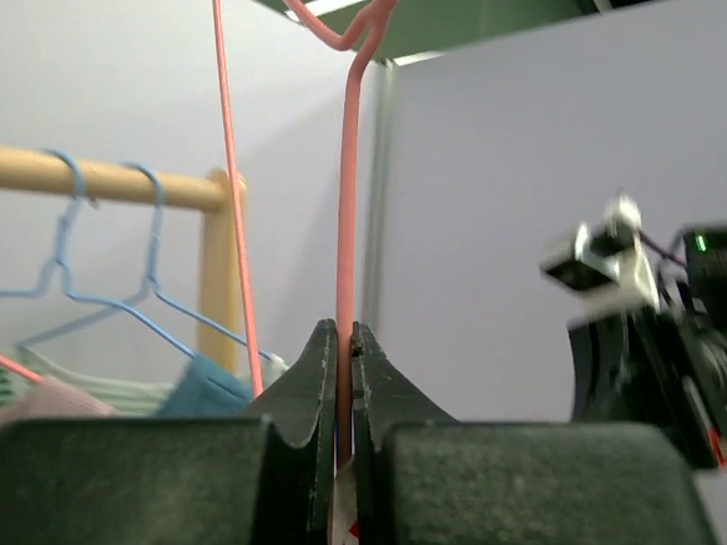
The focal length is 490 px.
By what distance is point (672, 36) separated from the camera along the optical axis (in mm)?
749

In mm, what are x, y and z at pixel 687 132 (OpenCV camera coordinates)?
(491, -212, 735)

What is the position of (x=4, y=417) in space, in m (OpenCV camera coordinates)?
(-0.203, 0.082, 0.268)

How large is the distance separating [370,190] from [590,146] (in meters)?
0.45

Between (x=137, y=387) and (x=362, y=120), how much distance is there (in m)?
0.78

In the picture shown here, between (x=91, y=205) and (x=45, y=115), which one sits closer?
(x=45, y=115)

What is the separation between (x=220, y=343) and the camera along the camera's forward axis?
1.477 feet

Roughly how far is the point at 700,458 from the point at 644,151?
0.64 meters

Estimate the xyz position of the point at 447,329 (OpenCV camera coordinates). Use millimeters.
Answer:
(169, 116, 988)

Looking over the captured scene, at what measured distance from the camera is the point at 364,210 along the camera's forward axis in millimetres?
1064

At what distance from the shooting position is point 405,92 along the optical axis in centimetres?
105.7

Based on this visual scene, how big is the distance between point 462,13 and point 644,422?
8.552 feet

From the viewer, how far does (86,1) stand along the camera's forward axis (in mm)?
601

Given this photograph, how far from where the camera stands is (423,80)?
1030mm

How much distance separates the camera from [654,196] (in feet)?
2.50

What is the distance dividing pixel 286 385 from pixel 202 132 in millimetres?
730

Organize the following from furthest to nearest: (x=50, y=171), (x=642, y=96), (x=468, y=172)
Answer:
1. (x=468, y=172)
2. (x=642, y=96)
3. (x=50, y=171)

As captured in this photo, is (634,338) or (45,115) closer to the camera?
(634,338)

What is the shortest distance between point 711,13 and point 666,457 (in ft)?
3.06

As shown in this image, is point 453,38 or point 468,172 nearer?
point 468,172

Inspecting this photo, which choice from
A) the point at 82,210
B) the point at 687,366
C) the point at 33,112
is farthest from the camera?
the point at 82,210

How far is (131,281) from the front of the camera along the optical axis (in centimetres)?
68.1

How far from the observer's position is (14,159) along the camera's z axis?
1.047 ft
